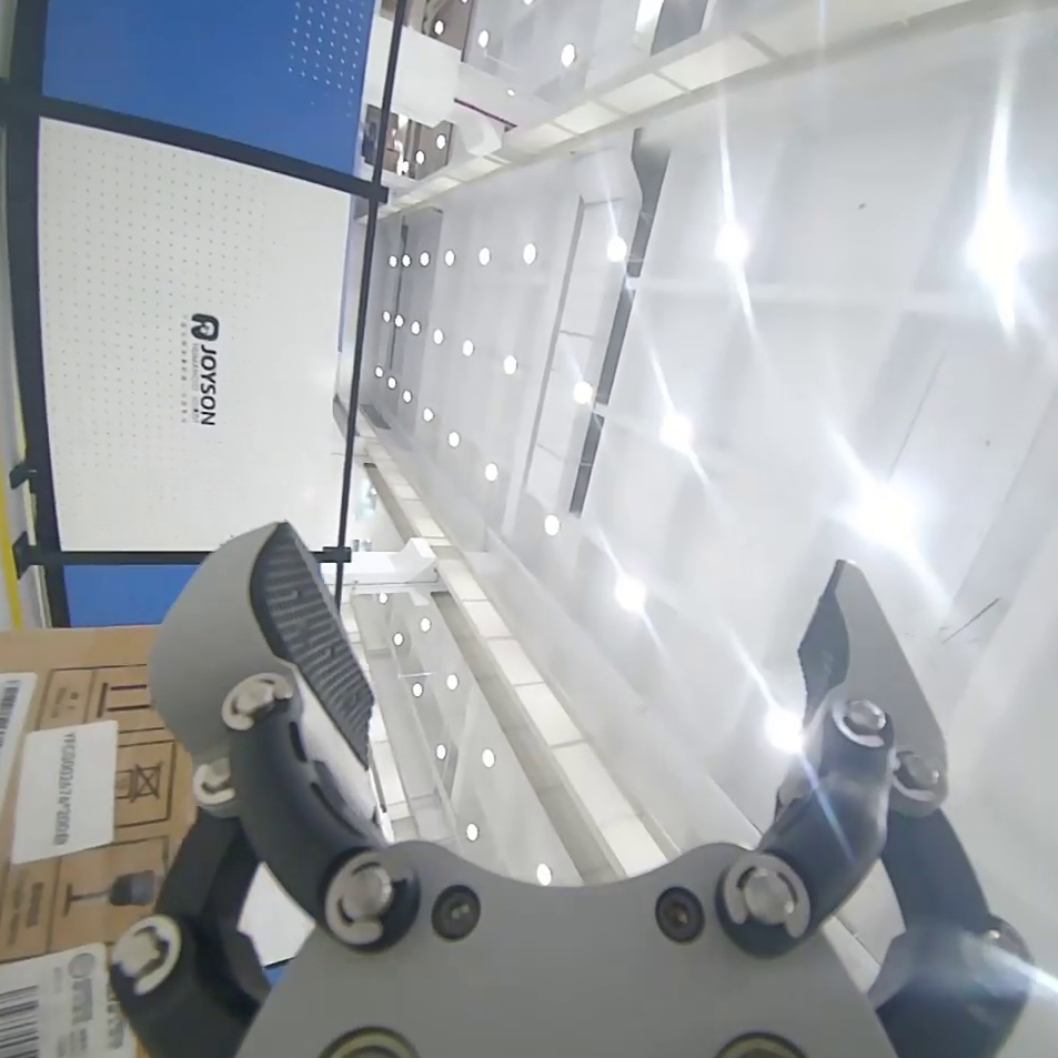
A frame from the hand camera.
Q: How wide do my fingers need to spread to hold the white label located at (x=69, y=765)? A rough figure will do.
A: about 3 cm
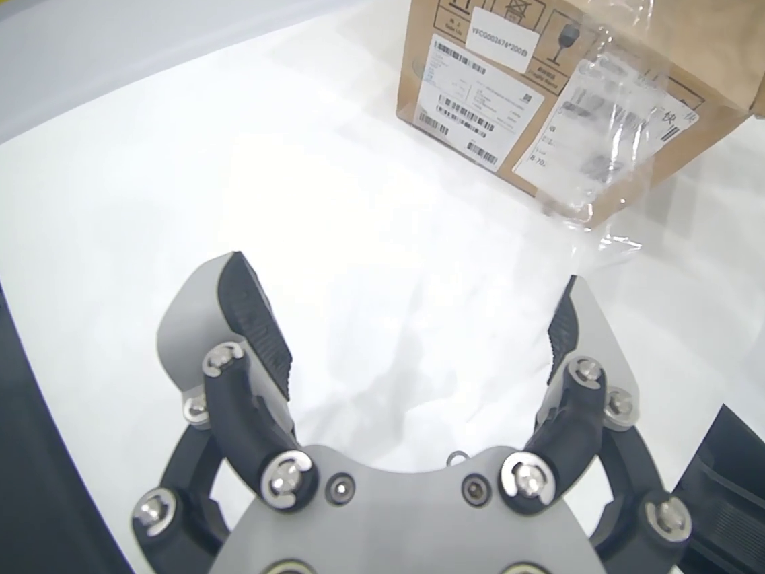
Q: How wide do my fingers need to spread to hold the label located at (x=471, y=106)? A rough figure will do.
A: about 10 cm
